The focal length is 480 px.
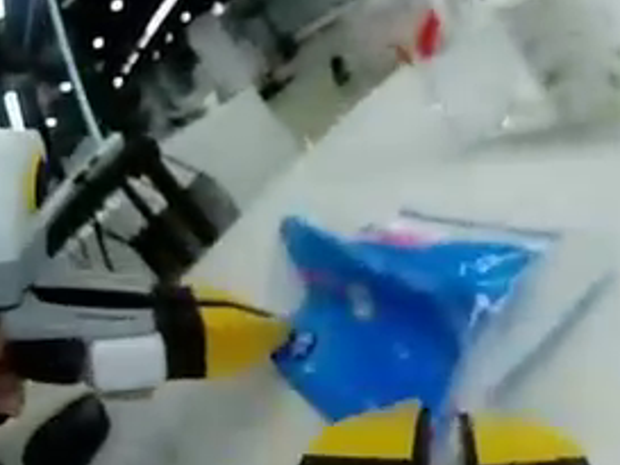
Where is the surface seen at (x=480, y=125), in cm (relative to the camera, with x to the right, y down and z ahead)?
(10.5, -6.7, 28.0)

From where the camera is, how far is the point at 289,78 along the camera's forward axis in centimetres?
496.4

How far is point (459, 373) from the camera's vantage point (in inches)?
5.37

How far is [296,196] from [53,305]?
0.270m

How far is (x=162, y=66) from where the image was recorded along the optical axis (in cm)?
502.0

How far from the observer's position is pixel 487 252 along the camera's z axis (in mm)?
154

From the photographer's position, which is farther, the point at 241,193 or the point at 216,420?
the point at 241,193

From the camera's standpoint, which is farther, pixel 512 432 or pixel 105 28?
pixel 105 28

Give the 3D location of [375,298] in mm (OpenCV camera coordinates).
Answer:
(24, 25, 178)

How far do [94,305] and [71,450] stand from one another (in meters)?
0.159

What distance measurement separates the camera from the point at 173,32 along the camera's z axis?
16.056 feet

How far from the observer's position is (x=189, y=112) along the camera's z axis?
5193mm

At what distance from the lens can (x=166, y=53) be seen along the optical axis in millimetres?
4963

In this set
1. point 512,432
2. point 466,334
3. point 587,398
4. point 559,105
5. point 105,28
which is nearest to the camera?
point 512,432

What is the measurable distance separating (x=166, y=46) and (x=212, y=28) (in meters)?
0.556

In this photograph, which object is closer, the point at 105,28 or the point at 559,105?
the point at 559,105

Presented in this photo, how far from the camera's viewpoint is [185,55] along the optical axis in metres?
5.003

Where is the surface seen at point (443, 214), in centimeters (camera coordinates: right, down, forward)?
(6.9, -0.9, 24.2)

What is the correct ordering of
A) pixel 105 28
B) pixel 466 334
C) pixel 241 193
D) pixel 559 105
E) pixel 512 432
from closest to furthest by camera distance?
pixel 512 432 < pixel 466 334 < pixel 559 105 < pixel 241 193 < pixel 105 28

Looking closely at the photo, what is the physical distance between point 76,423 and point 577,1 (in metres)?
0.394

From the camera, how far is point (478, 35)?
239 mm

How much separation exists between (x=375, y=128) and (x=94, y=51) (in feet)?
18.376

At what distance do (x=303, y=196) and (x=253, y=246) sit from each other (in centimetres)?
6.1
